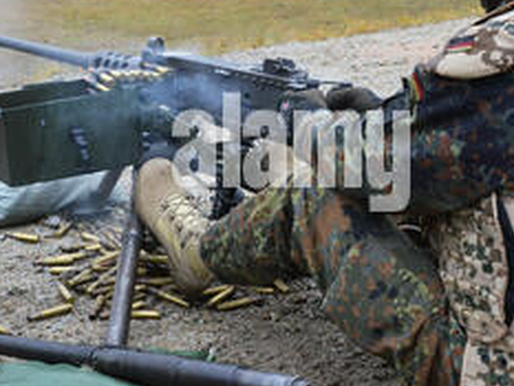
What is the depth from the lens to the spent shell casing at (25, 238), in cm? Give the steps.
Opposite edges: (6, 235), (40, 239)
Physical size across the view ≈ 18.3 cm
Apparent size = √((40 − 6)² + (239 − 235)²) = 34 px
Focal length ≈ 900 px
Depth = focal length × physical size / apparent size = 900 × 18.3 / 34 = 484.4 cm
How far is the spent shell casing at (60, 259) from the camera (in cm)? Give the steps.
Opposite edges: (34, 262), (87, 257)
Physical size across the view ≈ 26.0 cm
Apparent size = √((87 − 34)² + (262 − 257)²) = 53 px
Depth = focal length × physical size / apparent size = 900 × 26.0 / 53 = 441.5 cm
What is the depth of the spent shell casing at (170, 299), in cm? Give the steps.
Opposite edges: (150, 289), (190, 305)
Physical size across the view ≈ 19.0 cm
Apparent size = √((190 − 150)² + (305 − 289)²) = 43 px
Depth = focal length × physical size / apparent size = 900 × 19.0 / 43 = 397.7 cm
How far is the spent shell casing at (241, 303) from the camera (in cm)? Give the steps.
Opposite edges: (215, 308), (261, 298)
Physical size across the view ≈ 20.9 cm
Apparent size = √((261 − 215)² + (308 − 298)²) = 47 px
Depth = focal length × physical size / apparent size = 900 × 20.9 / 47 = 400.2 cm
